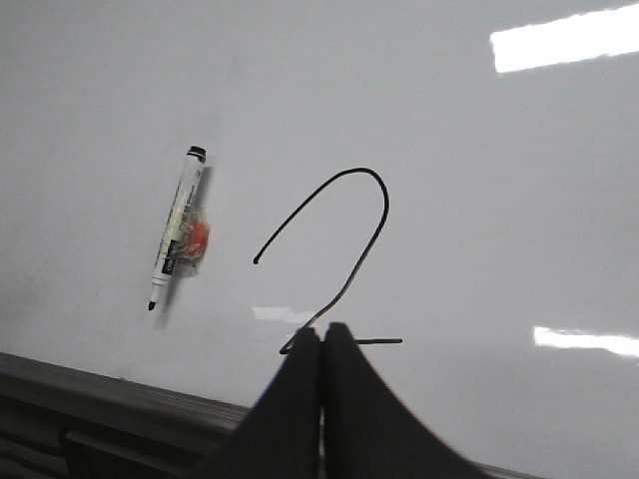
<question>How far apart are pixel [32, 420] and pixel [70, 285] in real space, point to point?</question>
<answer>20.5cm</answer>
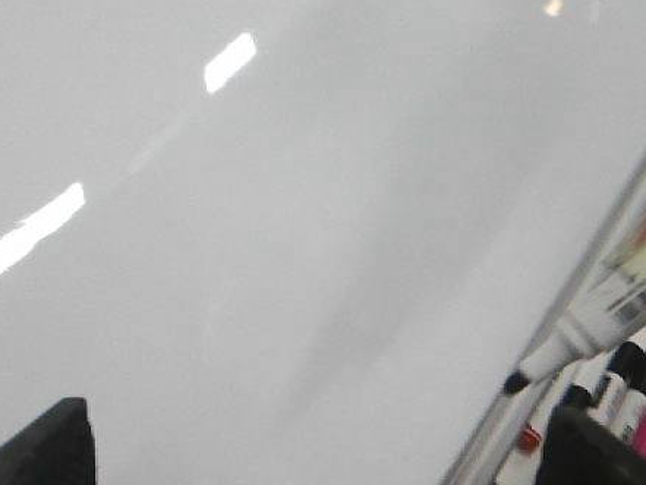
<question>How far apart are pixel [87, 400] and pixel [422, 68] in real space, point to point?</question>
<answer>20.6cm</answer>
